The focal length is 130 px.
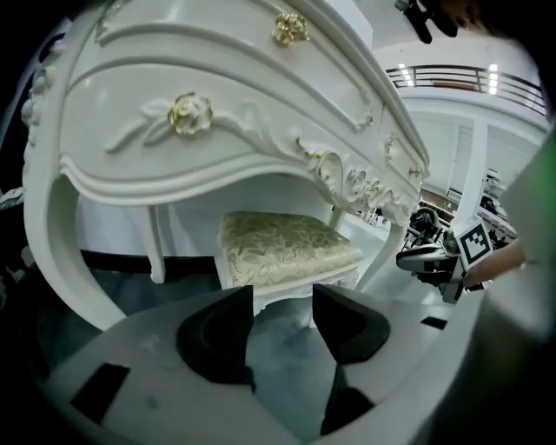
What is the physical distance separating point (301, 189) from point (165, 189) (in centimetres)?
61.0

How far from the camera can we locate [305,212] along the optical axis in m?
0.720

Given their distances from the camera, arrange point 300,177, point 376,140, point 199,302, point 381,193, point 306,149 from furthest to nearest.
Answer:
point 381,193, point 376,140, point 300,177, point 306,149, point 199,302

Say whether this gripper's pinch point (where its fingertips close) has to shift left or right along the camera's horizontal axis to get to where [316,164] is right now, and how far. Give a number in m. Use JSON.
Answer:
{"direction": "right", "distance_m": 0.030}

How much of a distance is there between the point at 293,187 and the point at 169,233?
58.5 cm

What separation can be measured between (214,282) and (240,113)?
2.232ft

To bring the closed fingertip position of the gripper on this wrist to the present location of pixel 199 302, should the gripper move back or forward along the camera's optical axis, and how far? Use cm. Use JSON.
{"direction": "back", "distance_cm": 5.2}

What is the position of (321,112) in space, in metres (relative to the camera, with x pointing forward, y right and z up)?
(0.107, 0.041, 0.112)

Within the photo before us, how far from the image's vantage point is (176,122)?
0.054 meters

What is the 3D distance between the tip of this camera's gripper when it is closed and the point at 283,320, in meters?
0.535

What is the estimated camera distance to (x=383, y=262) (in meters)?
0.493

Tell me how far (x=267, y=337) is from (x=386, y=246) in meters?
0.628

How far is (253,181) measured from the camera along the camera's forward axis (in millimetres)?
514

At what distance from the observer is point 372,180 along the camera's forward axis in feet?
0.638

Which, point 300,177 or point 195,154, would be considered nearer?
point 195,154

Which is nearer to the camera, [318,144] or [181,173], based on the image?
[181,173]

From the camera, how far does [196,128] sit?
0.207 feet

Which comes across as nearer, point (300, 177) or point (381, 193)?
point (300, 177)

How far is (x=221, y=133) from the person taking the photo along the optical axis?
73 millimetres

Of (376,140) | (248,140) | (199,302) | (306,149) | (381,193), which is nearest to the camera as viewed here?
(199,302)

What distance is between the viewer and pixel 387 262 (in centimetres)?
48.8

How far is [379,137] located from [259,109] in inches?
8.46

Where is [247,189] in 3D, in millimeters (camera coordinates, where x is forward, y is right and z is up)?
(519, -137, 138)

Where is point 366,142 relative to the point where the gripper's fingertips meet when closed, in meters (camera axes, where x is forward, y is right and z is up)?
(0.051, 0.122, 0.177)

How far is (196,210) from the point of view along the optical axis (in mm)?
467

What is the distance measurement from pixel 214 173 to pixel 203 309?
86 millimetres

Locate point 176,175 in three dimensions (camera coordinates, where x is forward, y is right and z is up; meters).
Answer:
(0.071, -0.069, 0.032)
